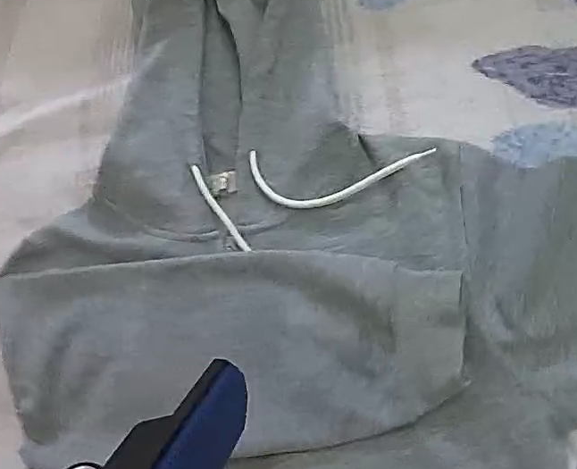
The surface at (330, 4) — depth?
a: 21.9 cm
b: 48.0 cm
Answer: b
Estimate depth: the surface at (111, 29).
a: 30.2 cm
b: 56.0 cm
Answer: b
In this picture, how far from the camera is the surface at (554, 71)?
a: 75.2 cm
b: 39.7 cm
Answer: b
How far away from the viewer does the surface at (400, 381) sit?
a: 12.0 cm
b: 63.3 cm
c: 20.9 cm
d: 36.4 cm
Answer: d
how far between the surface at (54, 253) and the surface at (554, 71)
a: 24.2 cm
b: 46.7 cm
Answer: b
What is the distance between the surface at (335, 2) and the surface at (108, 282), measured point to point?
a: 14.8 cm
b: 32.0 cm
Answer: b
